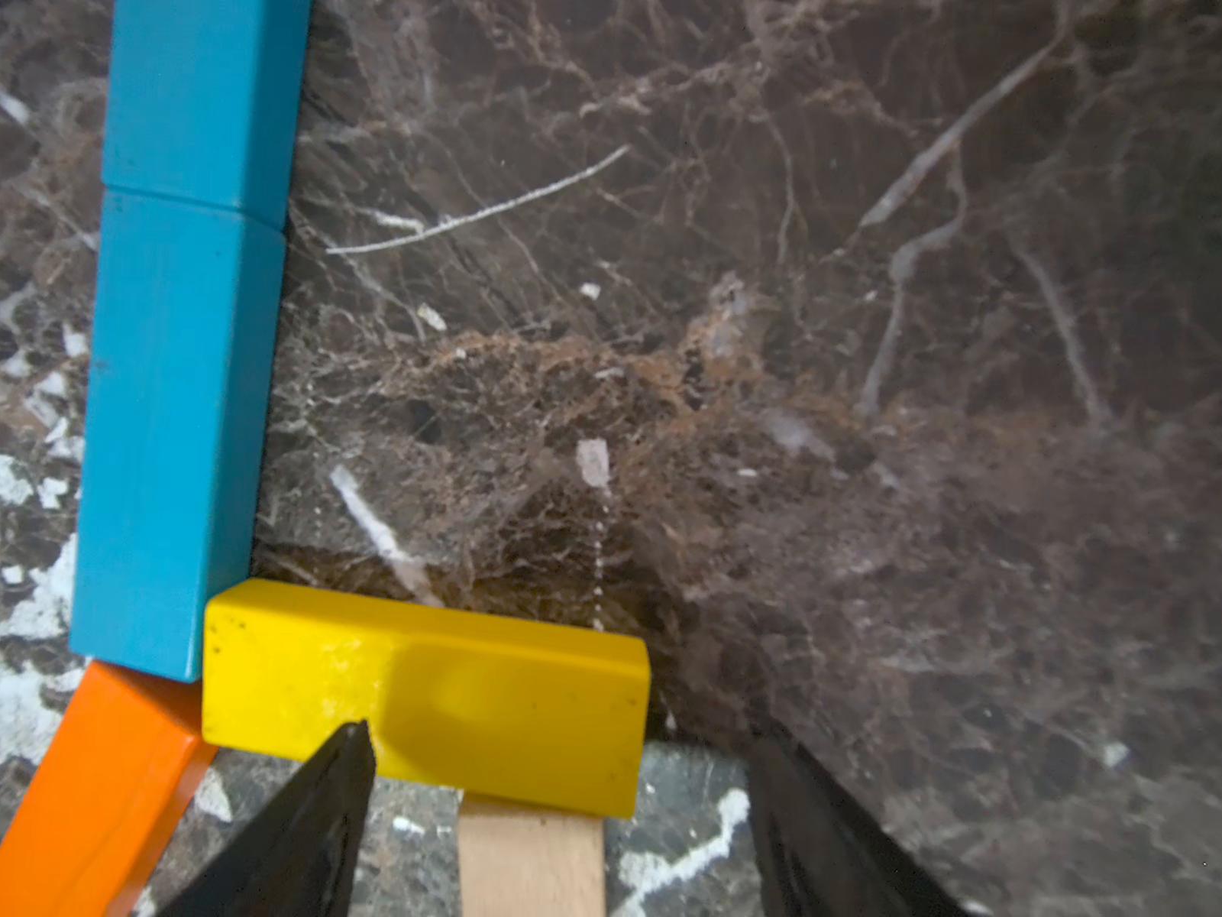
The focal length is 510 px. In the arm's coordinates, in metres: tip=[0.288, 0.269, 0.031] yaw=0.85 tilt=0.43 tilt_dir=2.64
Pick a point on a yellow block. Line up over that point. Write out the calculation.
Yellow block: pixel (502, 708)
Going straight down, the gripper lands at: (561, 738)
Offset right in the image ~ -0.011 m
Offset up in the image ~ 0.005 m
Image right, in the arm's axes = (cos(yaw), sin(yaw)) = (cos(0.85), sin(0.85)) = (0.660, 0.751)
Image up, in the arm's axes = (-sin(yaw), cos(yaw)) = (-0.751, 0.660)
Move = offset right * image right + offset up * image up = -0.011 * (0.660, 0.751) + 0.005 * (-0.751, 0.660) = (-0.011, -0.005) m
New position = tip + move = (0.288, 0.269) + (-0.011, -0.005) = (0.277, 0.264) m
Distance to move = sqrt((-0.011)**2 + (-0.005)**2) = 0.012 m
Lined up to begin with (within 0.02 m)? 0.012 < 0.02, so yes
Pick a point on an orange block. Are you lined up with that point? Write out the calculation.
Orange block: pixel (126, 762)
Going straight down, the gripper lands at: (561, 738)
Offset right in the image ~ -0.094 m
Offset up in the image ~ -0.012 m
Image right, in the arm's axes = (cos(yaw), sin(yaw)) = (cos(0.85), sin(0.85)) = (0.660, 0.751)
Image up, in the arm's axes = (-sin(yaw), cos(yaw)) = (-0.751, 0.660)
Move = offset right * image right + offset up * image up = -0.094 * (0.660, 0.751) + (-0.012) * (-0.751, 0.660) = (-0.053, -0.079) m
New position = tip + move = (0.288, 0.269) + (-0.053, -0.079) = (0.235, 0.190) m
Distance to move = sqrt((-0.053)**2 + (-0.079)**2) = 0.095 m
Lined up (within 0.02 m)? 0.095 >= 0.02, so no
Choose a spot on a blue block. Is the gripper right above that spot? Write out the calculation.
Blue block: pixel (192, 262)
Going straight down, the gripper lands at: (561, 738)
Offset right in the image ~ -0.070 m
Offset up in the image ~ 0.085 m
Image right, in the arm's axes = (cos(yaw), sin(yaw)) = (cos(0.85), sin(0.85)) = (0.660, 0.751)
Image up, in the arm's axes = (-sin(yaw), cos(yaw)) = (-0.751, 0.660)
Move = offset right * image right + offset up * image up = -0.070 * (0.660, 0.751) + 0.085 * (-0.751, 0.660) = (-0.110, 0.004) m
New position = tip + move = (0.288, 0.269) + (-0.110, 0.004) = (0.178, 0.273) m
Distance to move = sqrt((-0.110)**2 + 0.004**2) = 0.110 m
Lined up (within 0.02 m)? 0.110 >= 0.02, so no
